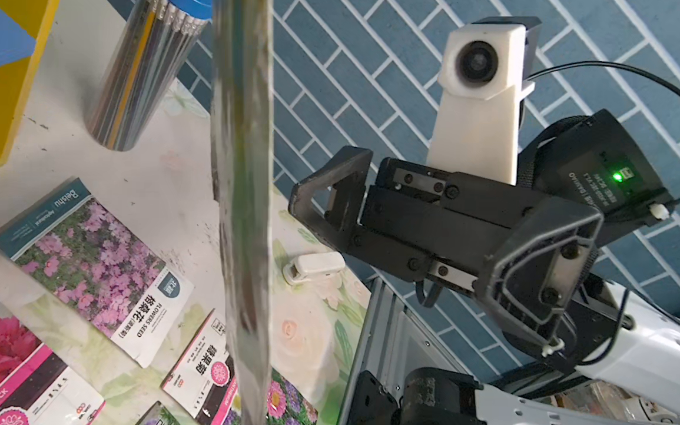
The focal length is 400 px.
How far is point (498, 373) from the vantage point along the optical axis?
79.3 centimetres

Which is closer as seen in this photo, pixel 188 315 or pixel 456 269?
pixel 456 269

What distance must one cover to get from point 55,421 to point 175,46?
328mm

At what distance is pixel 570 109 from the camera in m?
0.58

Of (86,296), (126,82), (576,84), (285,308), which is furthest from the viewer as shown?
(576,84)

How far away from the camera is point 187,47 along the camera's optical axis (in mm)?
385

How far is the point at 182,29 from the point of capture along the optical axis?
0.36 meters

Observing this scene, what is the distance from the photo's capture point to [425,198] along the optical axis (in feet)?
0.84

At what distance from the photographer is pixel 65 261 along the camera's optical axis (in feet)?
1.05

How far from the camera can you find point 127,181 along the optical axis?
426mm

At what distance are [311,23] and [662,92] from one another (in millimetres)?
437

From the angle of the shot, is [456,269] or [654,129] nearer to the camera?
[456,269]

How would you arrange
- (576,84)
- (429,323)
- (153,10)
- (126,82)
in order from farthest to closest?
(429,323), (576,84), (126,82), (153,10)

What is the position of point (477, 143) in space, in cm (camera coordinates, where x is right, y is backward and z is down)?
(7.4, -24.5, -3.6)

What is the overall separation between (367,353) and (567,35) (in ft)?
1.51

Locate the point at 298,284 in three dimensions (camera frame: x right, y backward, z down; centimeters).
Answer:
(-6.5, -56.7, 9.8)

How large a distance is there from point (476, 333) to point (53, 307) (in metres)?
0.68

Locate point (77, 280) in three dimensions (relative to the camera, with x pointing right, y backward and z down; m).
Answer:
(-0.240, -0.321, 0.059)

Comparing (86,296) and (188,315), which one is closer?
(86,296)

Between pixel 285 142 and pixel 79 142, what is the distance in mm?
346

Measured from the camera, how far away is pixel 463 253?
24.0cm

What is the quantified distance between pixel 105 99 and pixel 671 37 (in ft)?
2.10

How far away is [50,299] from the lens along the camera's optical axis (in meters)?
0.30
